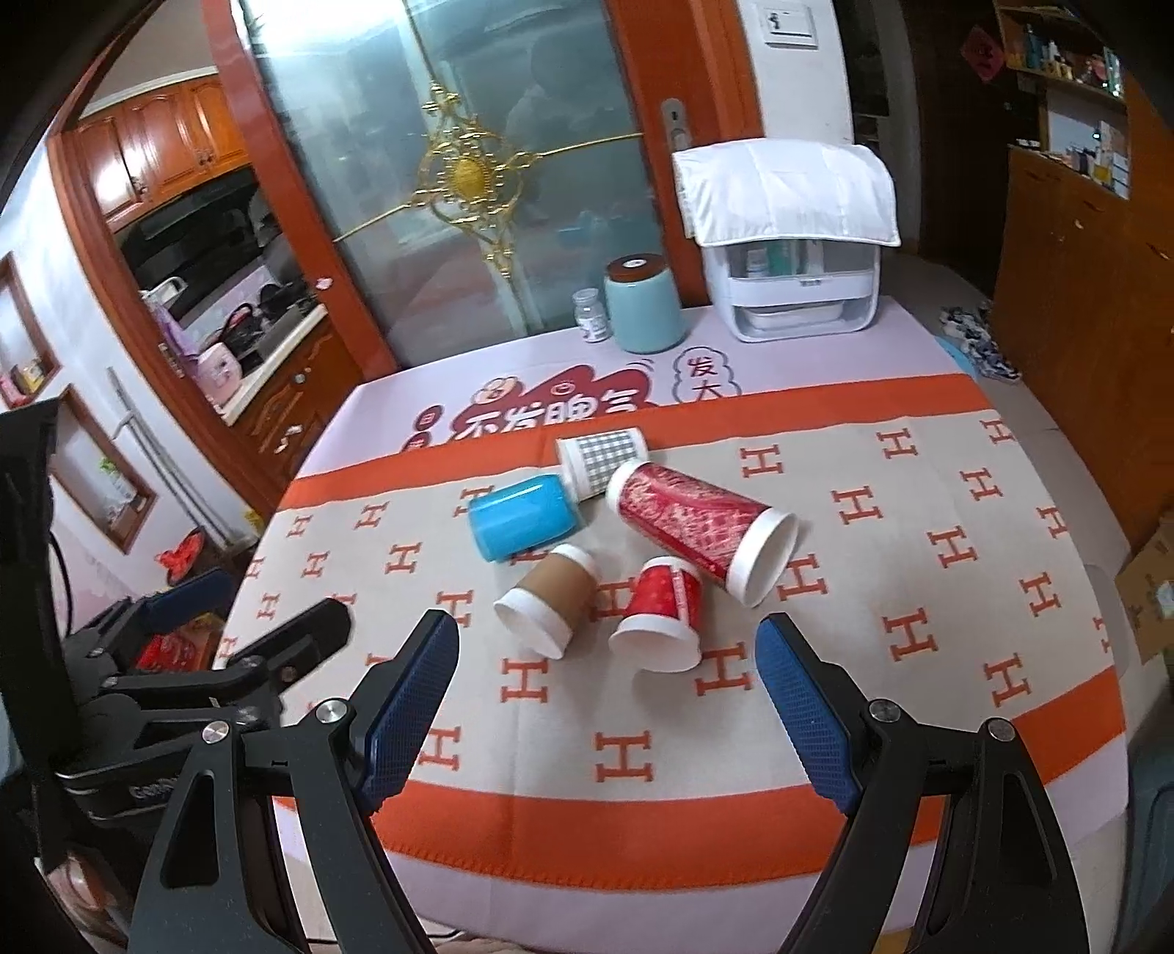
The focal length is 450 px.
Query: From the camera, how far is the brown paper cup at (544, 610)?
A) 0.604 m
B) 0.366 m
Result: B)
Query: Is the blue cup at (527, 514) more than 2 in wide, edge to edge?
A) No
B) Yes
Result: B)
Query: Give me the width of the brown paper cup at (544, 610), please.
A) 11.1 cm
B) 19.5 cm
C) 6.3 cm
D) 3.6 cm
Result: C)
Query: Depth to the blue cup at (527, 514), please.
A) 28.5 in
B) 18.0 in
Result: B)
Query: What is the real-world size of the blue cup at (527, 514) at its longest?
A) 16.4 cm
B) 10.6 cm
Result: B)
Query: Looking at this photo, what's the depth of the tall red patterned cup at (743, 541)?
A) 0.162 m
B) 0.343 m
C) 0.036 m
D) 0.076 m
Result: B)
